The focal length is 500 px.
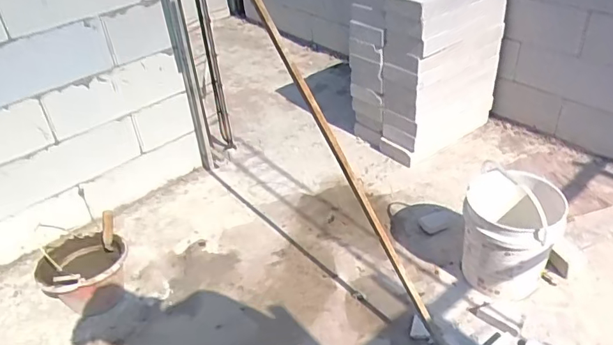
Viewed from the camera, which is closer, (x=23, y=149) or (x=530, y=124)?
(x=23, y=149)

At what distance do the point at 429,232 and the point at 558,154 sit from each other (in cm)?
74.2

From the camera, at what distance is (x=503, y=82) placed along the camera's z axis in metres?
2.337

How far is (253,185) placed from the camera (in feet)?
6.969

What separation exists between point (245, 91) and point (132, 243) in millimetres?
1110

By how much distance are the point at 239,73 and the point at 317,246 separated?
1.344 meters

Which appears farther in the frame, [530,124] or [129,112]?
[530,124]

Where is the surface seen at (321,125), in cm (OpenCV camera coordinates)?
(4.2, -13.2, 141.6)

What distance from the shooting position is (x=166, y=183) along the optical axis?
6.889 ft

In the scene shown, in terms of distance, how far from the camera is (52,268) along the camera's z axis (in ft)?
4.969

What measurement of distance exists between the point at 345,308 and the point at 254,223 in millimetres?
534

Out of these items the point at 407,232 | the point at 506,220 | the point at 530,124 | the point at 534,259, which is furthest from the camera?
the point at 530,124

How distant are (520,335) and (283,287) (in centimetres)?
75.3

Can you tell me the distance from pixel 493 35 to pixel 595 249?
0.981 metres

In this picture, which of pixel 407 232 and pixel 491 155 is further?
pixel 491 155

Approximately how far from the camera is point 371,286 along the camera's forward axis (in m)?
1.719

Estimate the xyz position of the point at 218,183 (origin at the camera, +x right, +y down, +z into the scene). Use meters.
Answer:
(-0.372, 0.045, 2.129)

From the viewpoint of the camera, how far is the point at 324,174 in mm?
2163

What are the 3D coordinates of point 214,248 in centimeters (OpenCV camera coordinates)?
(-33.6, 27.8, 184.6)

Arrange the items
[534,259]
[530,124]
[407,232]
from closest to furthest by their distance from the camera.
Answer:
[534,259] → [407,232] → [530,124]

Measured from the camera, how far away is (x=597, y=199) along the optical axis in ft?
6.369

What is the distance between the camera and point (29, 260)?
1.765m

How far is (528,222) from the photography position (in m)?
1.674
